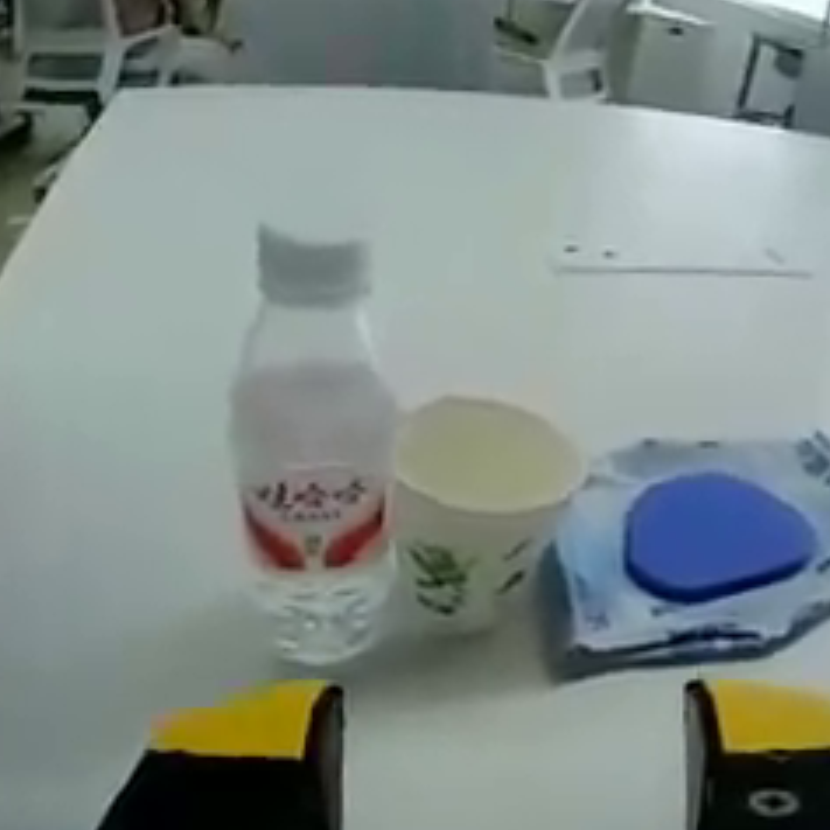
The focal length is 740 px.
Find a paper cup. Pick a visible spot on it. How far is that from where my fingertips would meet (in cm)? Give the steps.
Where the fingertips would meet: at (500, 648), depth ≈ 12.4 cm
Paper cup: at (488, 474), depth ≈ 28.1 cm
Forward = object depth - fingertip depth = 28.1 - 12.4 = 15.7 cm
Right of the fingertips ≈ -0.8 cm
Down from the fingertips ≈ -0.8 cm
Straight-line distance = √(forward² + right² + down²) = √(15.7² + (-0.8)² + (-0.8)²) = 15.7 cm
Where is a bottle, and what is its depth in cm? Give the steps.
Pixel: (309, 404)
Edges: (232, 444), (393, 444)
Size in the image = 393 - 232 = 161 px
Real size ≈ 4.9 cm
Depth = focal length × real size / size in the image = 740 × 4.9 / 161 = 22.5 cm
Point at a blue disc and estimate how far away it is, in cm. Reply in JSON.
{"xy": [709, 537], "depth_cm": 35.0}
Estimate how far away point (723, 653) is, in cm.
30.4
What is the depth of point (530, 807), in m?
0.23
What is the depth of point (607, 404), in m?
0.45
